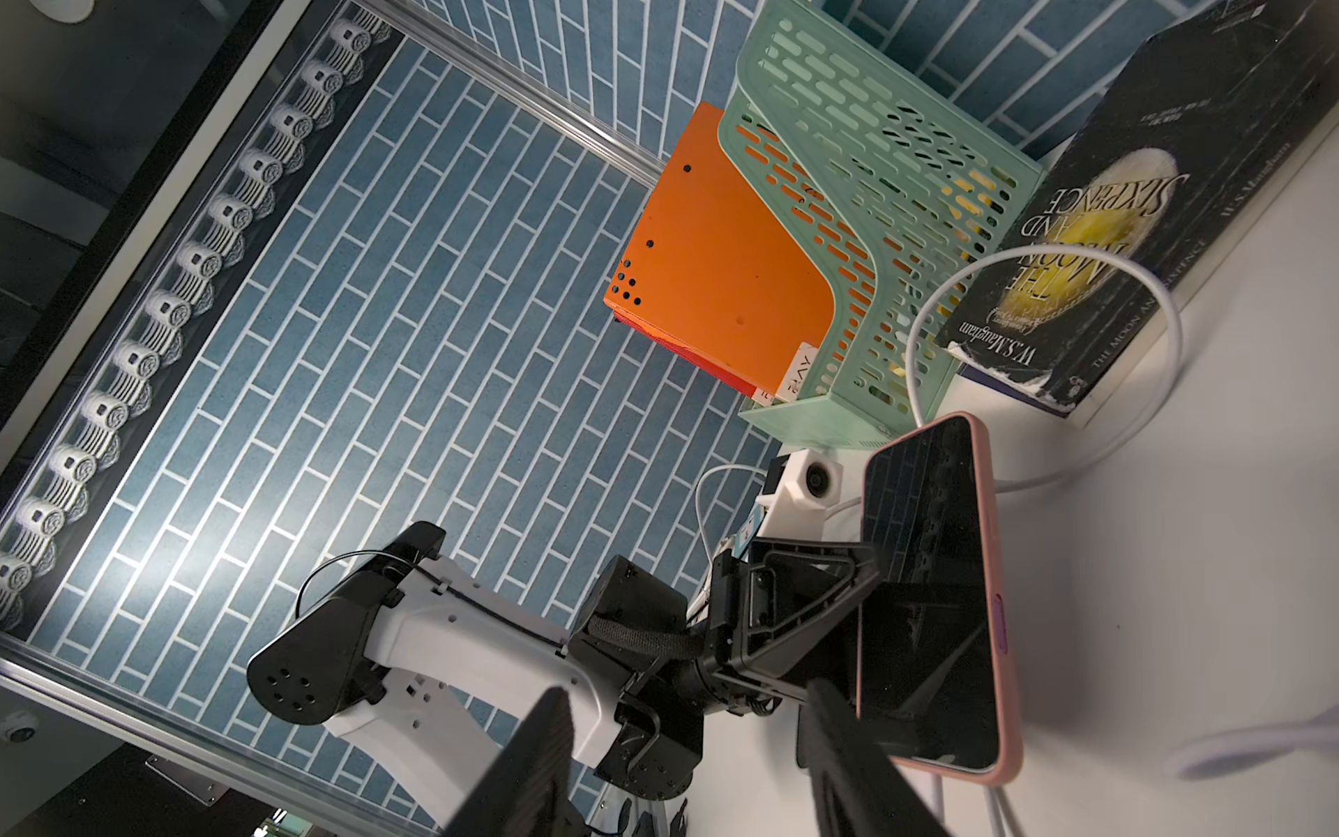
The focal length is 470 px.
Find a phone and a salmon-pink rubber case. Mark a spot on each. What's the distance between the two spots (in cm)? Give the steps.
Phone: pixel (936, 702), depth ≈ 18.1 cm
Salmon-pink rubber case: pixel (1001, 771), depth ≈ 15.5 cm
Gap in the image plane ≈ 1.1 cm
Depth gap = 18.1 − 15.5 = 2.6 cm
Distance = √(gap in the image plane² + depth gap²) = √(1.1² + 2.6²) = 2.8 cm
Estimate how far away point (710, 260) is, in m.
0.522
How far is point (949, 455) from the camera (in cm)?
22.7
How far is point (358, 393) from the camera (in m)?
0.712
